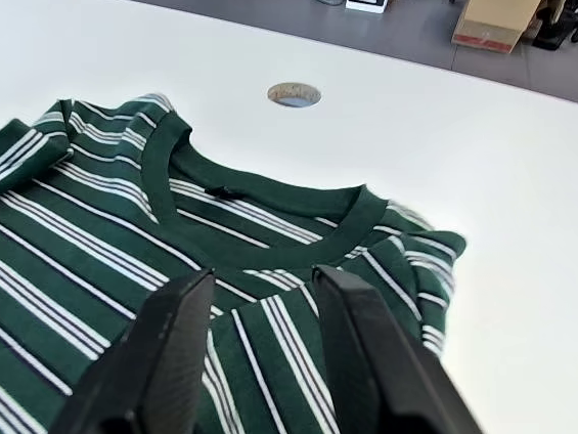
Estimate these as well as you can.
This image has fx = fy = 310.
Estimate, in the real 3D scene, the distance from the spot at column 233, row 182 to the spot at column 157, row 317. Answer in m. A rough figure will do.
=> Approx. 0.15 meters
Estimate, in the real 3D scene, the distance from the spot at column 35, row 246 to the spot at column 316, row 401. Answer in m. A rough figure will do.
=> Approx. 0.17 meters
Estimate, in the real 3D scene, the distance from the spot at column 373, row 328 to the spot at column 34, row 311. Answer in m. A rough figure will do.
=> Approx. 0.16 meters
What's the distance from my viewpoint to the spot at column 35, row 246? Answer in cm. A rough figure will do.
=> Approx. 16 centimeters
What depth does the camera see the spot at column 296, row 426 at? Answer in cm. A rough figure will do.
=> Approx. 11 centimeters
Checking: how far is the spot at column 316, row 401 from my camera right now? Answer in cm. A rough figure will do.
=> Approx. 12 centimeters
